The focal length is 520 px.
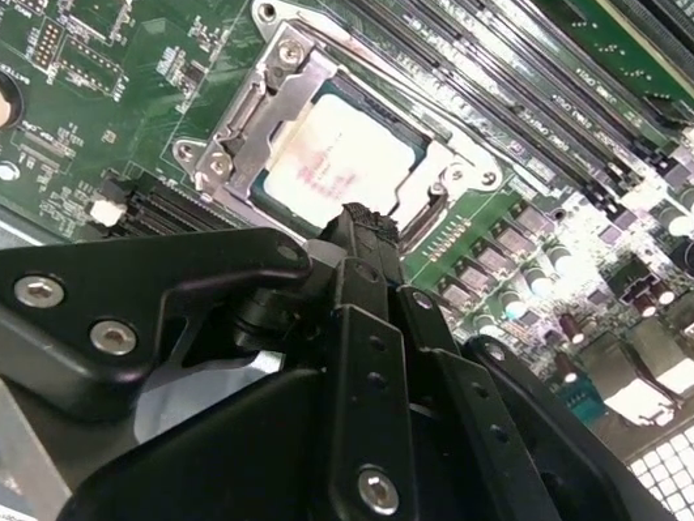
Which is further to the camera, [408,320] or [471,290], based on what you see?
[471,290]

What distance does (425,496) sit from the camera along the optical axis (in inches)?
2.90

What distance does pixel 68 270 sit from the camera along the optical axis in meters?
0.074

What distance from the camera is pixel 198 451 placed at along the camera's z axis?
0.063m

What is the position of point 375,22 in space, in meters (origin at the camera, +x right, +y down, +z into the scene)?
(0.009, -0.074, 0.161)

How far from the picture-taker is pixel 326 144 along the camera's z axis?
0.575 ft

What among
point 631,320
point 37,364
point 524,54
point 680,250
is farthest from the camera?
point 631,320

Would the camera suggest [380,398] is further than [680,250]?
No

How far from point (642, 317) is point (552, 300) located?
40 millimetres

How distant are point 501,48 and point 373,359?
0.400 feet

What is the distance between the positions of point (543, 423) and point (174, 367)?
7.1cm

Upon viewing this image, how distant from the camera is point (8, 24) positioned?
163mm

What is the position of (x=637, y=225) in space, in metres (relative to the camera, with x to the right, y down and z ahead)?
(0.109, -0.013, 0.199)

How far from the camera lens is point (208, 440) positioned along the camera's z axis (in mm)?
65

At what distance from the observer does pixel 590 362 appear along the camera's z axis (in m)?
0.224

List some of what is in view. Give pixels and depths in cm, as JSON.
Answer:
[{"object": "cpu", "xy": [331, 161], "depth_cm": 17.8}]

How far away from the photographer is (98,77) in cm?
17.1
